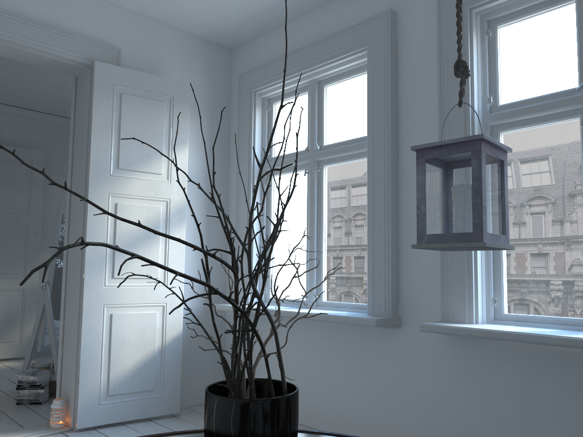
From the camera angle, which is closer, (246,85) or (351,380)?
(351,380)

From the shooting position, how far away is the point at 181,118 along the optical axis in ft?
11.8

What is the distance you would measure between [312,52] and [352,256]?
1392mm

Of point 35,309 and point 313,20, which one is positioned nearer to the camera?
point 313,20

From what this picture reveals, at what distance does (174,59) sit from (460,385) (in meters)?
2.95

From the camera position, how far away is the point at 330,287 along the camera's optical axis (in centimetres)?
332

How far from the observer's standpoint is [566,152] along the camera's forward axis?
2.34 metres

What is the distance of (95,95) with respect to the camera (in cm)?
327

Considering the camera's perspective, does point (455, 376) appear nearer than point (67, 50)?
Yes

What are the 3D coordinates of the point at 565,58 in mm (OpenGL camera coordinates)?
(1285, 796, -2371)

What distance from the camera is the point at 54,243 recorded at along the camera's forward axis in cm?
394

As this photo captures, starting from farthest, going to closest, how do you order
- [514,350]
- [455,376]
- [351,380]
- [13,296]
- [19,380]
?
1. [13,296]
2. [19,380]
3. [351,380]
4. [455,376]
5. [514,350]

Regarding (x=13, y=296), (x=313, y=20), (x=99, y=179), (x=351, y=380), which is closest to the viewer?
(x=351, y=380)

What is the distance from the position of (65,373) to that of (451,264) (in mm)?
2507

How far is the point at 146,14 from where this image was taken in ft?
11.8

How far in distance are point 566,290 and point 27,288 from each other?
17.6 feet

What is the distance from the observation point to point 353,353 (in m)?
3.04

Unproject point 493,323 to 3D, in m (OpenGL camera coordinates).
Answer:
(0.99, -0.47, -2.47)

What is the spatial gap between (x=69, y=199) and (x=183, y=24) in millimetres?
1522

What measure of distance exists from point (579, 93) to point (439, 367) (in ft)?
4.86

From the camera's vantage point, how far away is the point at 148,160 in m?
3.44

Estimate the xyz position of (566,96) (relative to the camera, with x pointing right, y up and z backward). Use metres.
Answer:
(1.27, 0.61, -2.33)

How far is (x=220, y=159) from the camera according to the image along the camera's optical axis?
13.2ft
